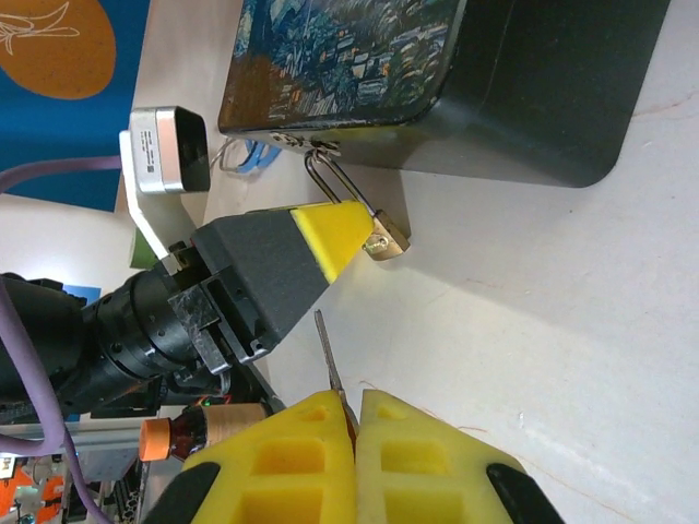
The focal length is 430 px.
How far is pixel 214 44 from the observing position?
694 millimetres

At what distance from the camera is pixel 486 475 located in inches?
2.41

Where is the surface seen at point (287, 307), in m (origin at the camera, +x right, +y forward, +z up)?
(-0.025, 0.181, -0.019)

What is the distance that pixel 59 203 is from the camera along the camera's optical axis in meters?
0.634

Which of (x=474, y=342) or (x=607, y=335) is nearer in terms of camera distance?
(x=607, y=335)

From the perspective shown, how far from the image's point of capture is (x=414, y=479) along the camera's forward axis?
60 mm

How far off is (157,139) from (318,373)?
184 mm

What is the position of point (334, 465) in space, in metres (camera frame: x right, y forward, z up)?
(-0.002, 0.064, -0.030)

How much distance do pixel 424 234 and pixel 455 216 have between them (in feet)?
0.077

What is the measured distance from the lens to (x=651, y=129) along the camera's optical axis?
0.139 m

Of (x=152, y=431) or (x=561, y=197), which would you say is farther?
(x=152, y=431)

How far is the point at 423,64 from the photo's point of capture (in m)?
0.107

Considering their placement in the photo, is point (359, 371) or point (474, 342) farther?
point (359, 371)

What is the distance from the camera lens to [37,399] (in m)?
0.179

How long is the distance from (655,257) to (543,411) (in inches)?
2.61

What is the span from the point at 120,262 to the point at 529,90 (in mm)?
714

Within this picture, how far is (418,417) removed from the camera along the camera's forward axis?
79mm
